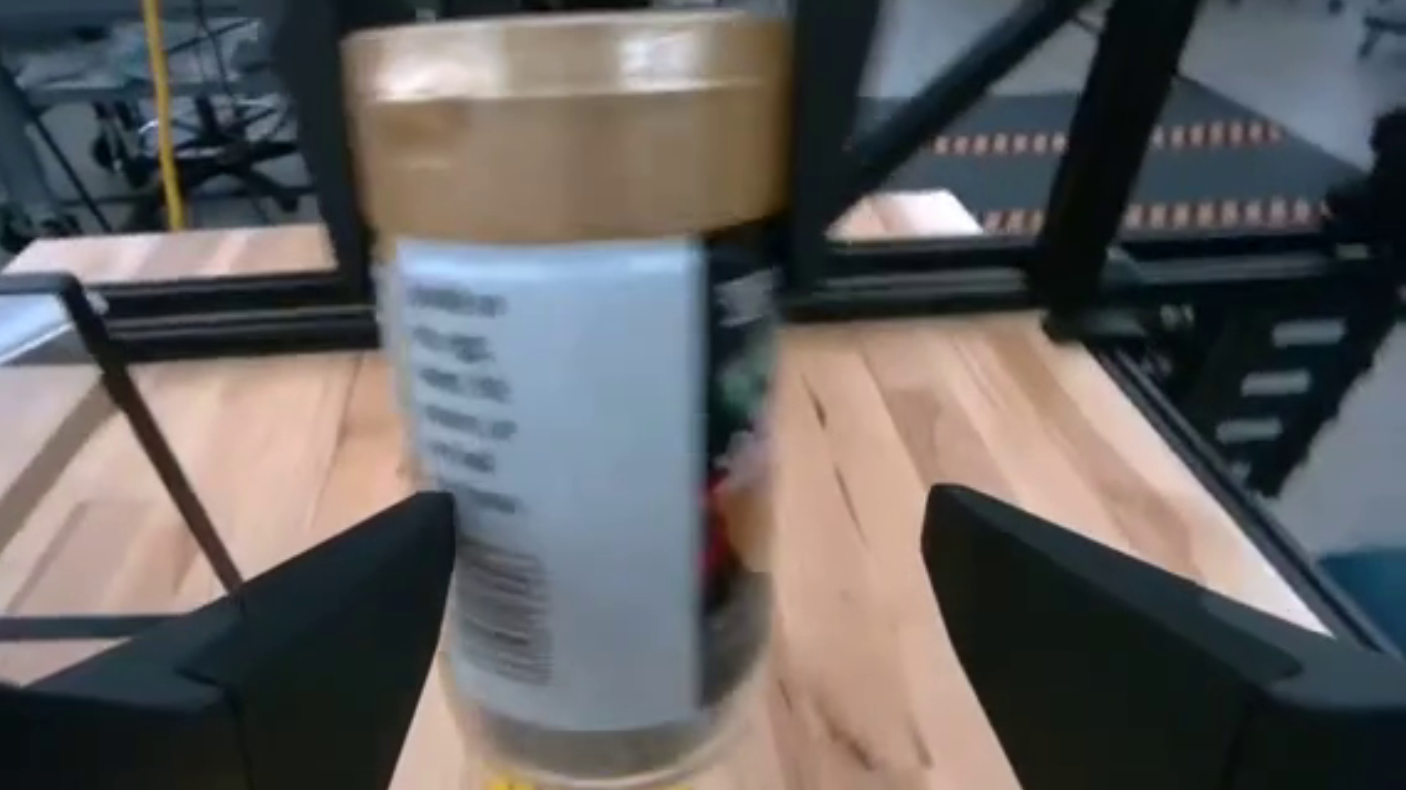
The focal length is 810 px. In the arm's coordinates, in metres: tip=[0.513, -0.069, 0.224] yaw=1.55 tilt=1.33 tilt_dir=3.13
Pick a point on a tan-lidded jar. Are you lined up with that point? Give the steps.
Tan-lidded jar: at (577, 409)
Spot straight below the gripper: (694, 532)
Error right in the picture: about -0.015 m
Error up in the picture: about -0.002 m
Picture right, in the arm's axes = (cos(yaw), sin(yaw)) = (cos(1.55), sin(1.55)) = (0.021, 1.000)
Picture up, in the arm's axes = (-sin(yaw), cos(yaw)) = (-1.000, 0.021)
Move = error right * picture right + error up * picture up = -0.015 * (0.021, 1.000) + (-0.002) * (-1.000, 0.021) = (0.002, -0.015) m
New position = tip + move = (0.513, -0.069) + (0.002, -0.015) = (0.515, -0.084) m
Distance to move = sqrt(0.002^2 + (-0.015)^2) = 0.015 m
Lined up (within 0.02 m)? 0.015 < 0.02, so yes
